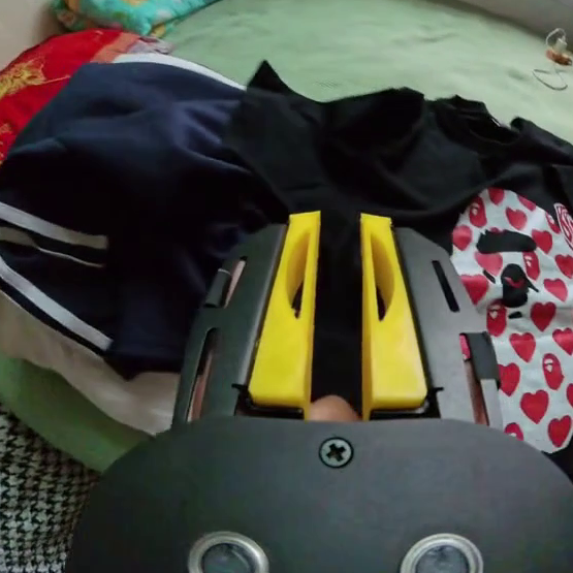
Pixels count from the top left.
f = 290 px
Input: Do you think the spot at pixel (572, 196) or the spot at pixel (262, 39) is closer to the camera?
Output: The spot at pixel (572, 196).
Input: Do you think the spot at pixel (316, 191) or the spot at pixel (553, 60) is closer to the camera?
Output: The spot at pixel (316, 191).
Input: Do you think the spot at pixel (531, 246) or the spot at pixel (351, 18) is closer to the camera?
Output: The spot at pixel (531, 246).
